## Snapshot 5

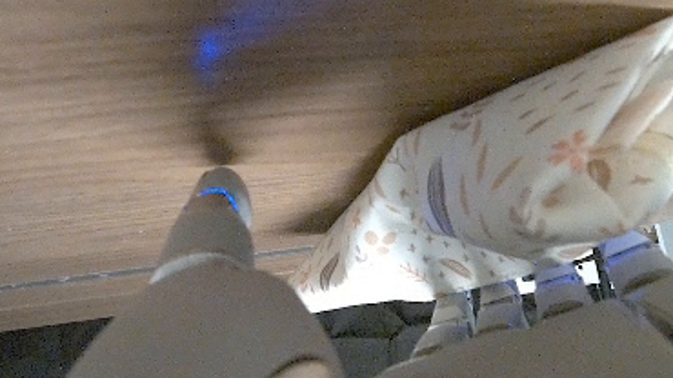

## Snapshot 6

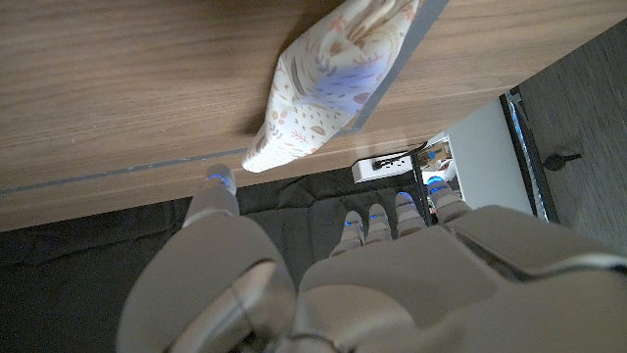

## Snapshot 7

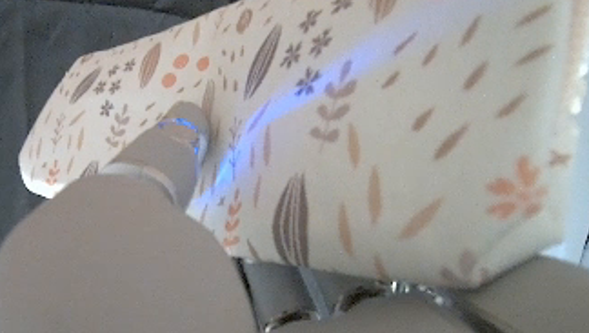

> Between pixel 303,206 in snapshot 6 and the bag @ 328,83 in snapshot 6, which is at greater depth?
Pixel 303,206 in snapshot 6.
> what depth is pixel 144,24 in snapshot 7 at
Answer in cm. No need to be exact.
59 cm.
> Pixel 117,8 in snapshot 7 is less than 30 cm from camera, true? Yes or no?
No.
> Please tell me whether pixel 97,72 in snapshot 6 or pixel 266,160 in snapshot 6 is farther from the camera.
Pixel 266,160 in snapshot 6.
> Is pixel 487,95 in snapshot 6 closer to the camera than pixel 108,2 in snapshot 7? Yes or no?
Yes.
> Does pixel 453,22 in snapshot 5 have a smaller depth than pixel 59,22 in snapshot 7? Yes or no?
Yes.
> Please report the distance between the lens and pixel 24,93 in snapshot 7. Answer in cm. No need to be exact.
55 cm.
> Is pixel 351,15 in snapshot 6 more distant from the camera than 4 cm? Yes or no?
Yes.
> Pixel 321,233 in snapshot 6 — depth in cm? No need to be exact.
69 cm.
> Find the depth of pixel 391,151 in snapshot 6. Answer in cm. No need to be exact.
55 cm.
